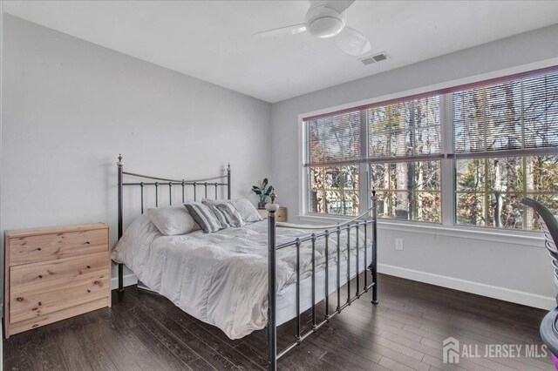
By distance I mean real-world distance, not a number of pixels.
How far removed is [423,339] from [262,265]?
4.50 feet

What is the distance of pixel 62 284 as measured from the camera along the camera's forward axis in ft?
7.41

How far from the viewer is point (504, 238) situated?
267 centimetres

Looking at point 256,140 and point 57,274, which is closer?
point 57,274

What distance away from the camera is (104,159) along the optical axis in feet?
9.37

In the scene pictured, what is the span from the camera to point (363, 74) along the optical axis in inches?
139

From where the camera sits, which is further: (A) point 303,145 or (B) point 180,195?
(A) point 303,145

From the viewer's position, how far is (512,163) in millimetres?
2719

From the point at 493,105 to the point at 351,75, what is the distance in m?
1.59

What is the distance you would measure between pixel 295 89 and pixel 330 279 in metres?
2.93

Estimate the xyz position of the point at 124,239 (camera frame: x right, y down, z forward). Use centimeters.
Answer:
(-156, 55, 277)

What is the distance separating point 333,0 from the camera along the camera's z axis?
188cm

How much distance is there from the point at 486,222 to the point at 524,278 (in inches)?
22.9

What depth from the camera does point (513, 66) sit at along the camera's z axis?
2645 millimetres

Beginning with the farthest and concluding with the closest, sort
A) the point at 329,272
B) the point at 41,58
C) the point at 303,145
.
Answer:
the point at 303,145 → the point at 41,58 → the point at 329,272

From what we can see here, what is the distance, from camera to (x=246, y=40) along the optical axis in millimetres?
2707

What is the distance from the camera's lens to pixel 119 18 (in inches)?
93.7

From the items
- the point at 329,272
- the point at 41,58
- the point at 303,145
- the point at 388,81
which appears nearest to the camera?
the point at 329,272

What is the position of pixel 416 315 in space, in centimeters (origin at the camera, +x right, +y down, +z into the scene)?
(118, 112, 237)

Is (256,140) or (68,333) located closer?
(68,333)

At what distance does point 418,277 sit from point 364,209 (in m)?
1.02

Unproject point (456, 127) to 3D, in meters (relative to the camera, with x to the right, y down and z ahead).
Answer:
(1.94, -0.64, 3.01)

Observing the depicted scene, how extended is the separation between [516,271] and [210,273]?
283 cm
